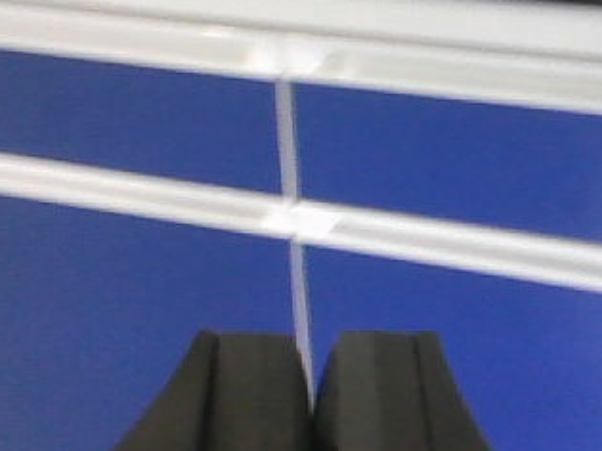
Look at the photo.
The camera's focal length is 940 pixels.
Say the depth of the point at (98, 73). Approx. 70 centimetres.
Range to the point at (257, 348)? Approx. 11 centimetres.
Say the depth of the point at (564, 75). Approx. 57 centimetres.
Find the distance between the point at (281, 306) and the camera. Approx. 74 centimetres.
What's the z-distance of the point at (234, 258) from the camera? Approx. 75 centimetres.
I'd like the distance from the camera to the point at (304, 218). Approx. 73 centimetres.
